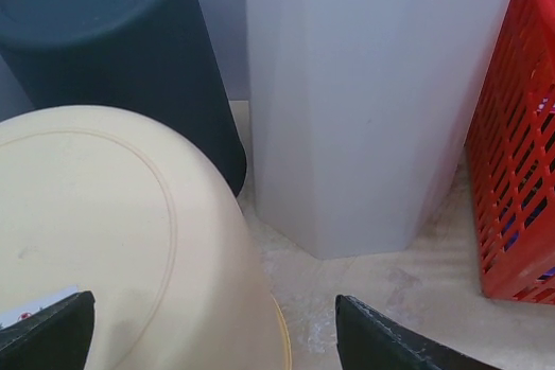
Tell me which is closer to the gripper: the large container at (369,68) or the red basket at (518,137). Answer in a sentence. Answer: The large container, it's closer.
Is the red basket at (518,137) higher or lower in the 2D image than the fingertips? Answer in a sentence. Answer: In the 2D image, the red basket at (518,137) appears higher than the fingertips.
